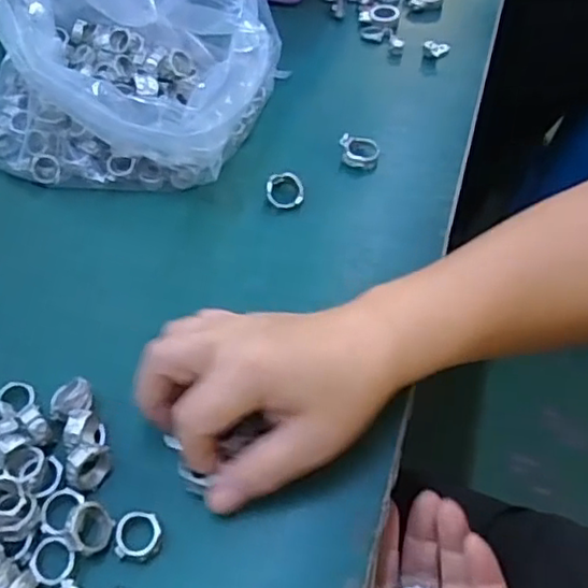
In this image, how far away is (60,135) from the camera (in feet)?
1.492

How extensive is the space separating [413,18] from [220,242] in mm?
301

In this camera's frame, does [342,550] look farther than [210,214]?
No

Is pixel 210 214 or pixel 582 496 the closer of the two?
pixel 210 214

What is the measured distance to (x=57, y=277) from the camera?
0.409 metres

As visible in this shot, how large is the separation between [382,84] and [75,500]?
0.389 metres

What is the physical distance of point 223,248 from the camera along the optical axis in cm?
42.5

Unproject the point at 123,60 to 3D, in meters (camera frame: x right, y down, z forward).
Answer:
(-0.127, -0.175, 0.462)

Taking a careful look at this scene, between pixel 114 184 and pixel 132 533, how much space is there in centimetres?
23.9

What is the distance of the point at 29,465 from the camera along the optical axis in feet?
1.088

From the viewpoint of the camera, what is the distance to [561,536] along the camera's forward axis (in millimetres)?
462

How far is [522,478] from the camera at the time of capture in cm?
110.0

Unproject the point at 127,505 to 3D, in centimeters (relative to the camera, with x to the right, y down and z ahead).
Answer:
(-8.3, 10.2, 32.8)

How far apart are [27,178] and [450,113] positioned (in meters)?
0.323

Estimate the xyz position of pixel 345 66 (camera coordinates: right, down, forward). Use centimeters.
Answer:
(4.3, -19.5, 55.0)

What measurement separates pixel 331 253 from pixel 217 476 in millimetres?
165

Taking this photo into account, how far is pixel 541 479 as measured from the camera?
109.7 cm

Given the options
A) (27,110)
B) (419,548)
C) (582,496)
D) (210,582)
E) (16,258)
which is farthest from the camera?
(582,496)

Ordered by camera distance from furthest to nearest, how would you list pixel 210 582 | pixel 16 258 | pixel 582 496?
pixel 582 496 > pixel 16 258 > pixel 210 582

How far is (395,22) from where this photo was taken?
1.871 ft

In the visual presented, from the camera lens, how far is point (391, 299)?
0.349 meters

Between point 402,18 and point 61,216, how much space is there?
34.7 centimetres
